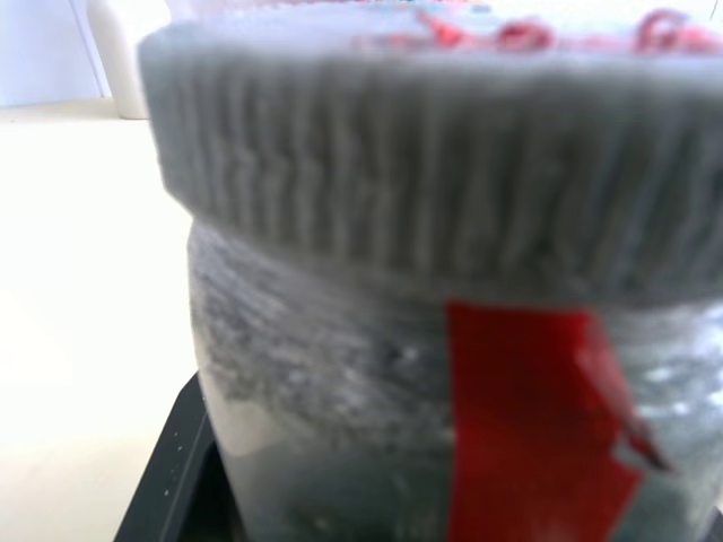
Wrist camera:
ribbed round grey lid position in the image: (453, 157)
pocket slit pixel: not in view
